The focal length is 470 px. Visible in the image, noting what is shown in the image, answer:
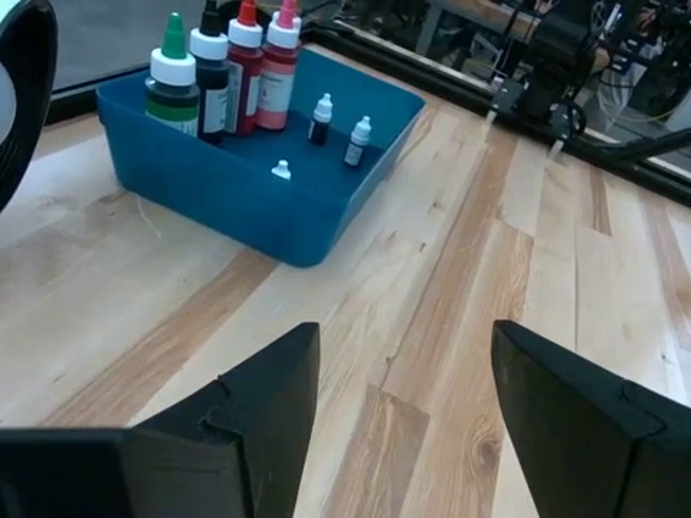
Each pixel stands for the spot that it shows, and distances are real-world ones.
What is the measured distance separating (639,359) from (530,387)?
1.135 ft

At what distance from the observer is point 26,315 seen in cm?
25.1

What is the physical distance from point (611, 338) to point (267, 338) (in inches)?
10.95

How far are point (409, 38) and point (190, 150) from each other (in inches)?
118.18

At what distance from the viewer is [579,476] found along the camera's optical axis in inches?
2.68

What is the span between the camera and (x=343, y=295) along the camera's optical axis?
326 mm

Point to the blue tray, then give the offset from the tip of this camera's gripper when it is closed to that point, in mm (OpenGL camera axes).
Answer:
[235,202], offset (-87, 58, -203)

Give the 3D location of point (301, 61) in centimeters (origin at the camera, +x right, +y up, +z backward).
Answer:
(-4.6, 21.1, -50.0)

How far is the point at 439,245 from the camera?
407mm

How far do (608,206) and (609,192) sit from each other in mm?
54

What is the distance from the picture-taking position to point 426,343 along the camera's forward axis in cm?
31.2

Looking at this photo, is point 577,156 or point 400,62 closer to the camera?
point 577,156

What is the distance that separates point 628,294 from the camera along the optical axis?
1.402 ft

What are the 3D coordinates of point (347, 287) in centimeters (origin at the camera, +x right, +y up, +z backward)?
(0.2, -2.0, -33.4)

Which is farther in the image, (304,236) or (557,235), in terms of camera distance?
(557,235)

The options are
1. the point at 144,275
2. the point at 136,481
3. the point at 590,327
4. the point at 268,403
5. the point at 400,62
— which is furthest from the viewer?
the point at 400,62

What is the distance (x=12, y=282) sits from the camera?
0.864 ft

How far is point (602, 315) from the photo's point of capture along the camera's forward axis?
0.39 m

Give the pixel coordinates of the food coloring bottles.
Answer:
(321,118)
